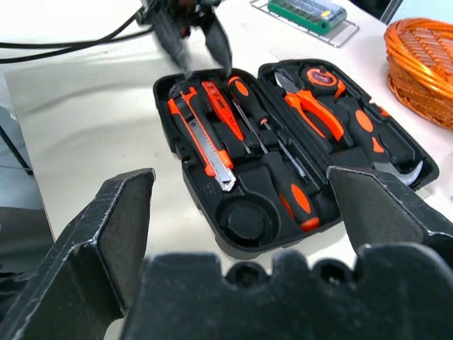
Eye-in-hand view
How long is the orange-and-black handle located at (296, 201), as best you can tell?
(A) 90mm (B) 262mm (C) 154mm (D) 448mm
A
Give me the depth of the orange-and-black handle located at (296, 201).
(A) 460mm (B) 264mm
B
